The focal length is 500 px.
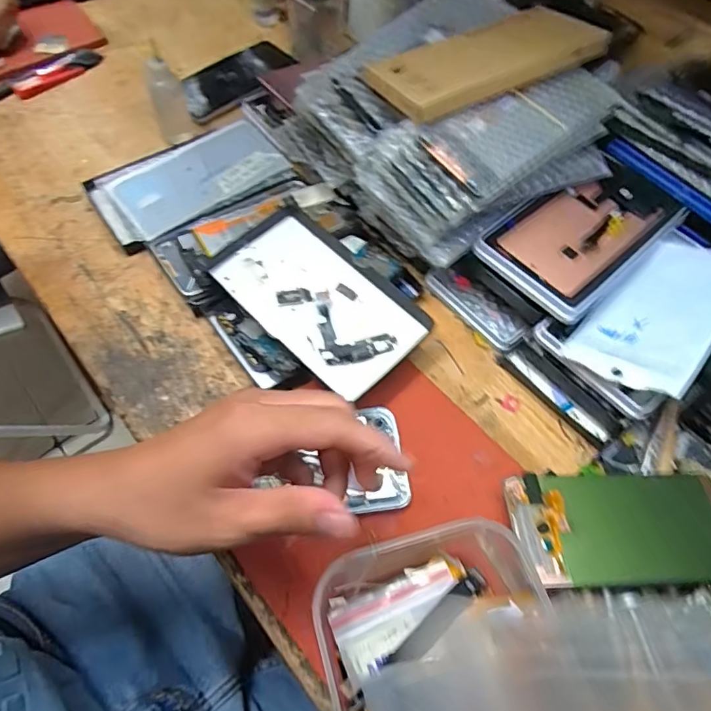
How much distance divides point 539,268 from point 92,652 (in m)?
0.487

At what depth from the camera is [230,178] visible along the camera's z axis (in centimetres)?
49.9

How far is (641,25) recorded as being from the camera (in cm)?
46.4

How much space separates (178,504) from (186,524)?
0.010m

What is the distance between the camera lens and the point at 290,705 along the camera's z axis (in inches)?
18.91

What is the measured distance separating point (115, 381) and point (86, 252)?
0.147 meters

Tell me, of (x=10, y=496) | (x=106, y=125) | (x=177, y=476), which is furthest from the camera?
(x=106, y=125)

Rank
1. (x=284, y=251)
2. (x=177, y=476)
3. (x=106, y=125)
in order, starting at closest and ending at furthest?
(x=177, y=476)
(x=284, y=251)
(x=106, y=125)

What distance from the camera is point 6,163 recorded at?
511mm

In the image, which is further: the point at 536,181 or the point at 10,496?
the point at 536,181

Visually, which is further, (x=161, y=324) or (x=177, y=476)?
(x=161, y=324)

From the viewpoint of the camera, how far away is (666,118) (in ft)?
1.379

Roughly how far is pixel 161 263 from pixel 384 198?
0.213 meters

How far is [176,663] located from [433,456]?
1.003 ft

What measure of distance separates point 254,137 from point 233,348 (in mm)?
242

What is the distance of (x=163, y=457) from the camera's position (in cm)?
23.7

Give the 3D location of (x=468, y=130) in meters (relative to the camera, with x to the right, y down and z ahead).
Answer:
(0.086, -0.172, 0.385)

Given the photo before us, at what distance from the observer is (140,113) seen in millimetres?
571

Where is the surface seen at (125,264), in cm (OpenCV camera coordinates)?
(-21.8, -8.7, 46.8)

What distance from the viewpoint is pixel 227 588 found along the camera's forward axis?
1.756 feet

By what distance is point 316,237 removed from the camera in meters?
0.463

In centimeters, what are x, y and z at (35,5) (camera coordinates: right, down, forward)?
(-41.1, -44.9, 61.9)

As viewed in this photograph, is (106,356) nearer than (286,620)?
No
